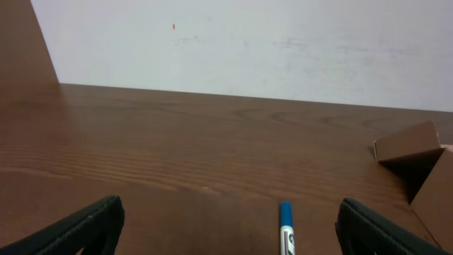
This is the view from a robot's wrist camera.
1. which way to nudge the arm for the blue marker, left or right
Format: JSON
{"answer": "right"}
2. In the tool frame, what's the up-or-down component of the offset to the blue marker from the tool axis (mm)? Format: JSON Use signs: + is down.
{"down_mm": 148}
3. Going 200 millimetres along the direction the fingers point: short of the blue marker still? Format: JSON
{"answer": false}
